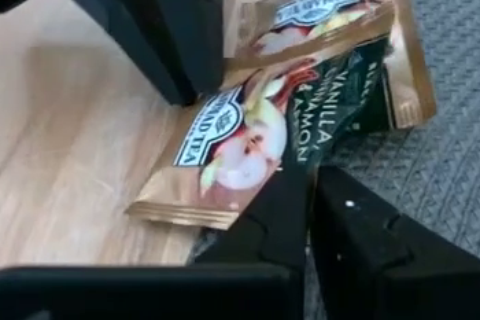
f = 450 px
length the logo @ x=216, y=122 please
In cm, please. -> 2.9 centimetres
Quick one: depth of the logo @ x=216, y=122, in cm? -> 14.1 centimetres
